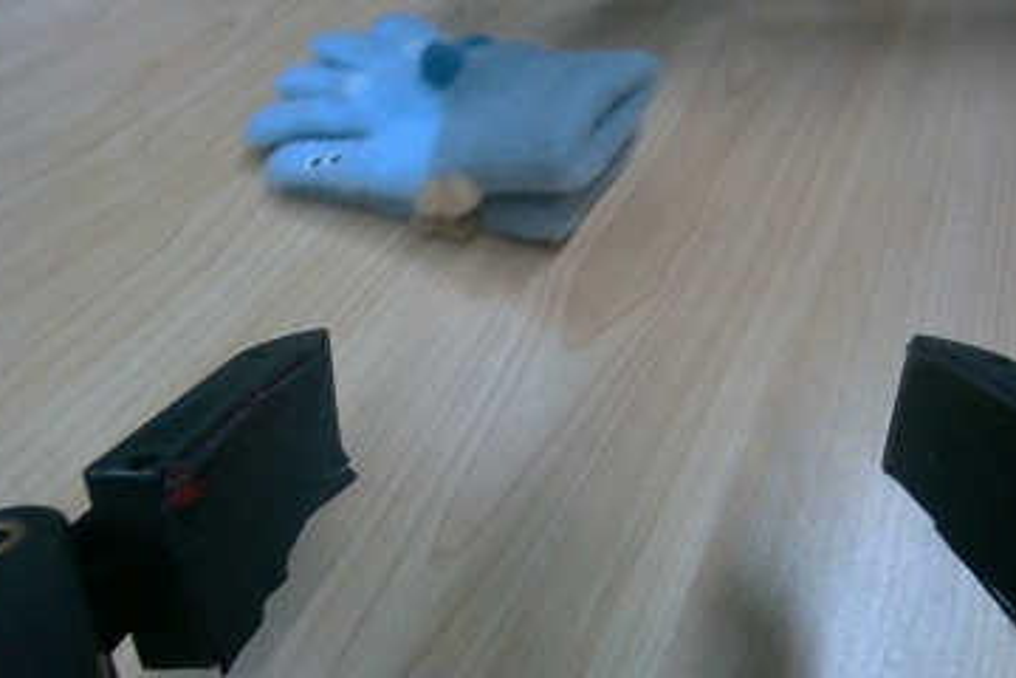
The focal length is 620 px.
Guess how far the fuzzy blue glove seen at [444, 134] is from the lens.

approx. 17.7 centimeters

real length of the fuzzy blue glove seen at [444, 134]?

approx. 11.7 centimeters

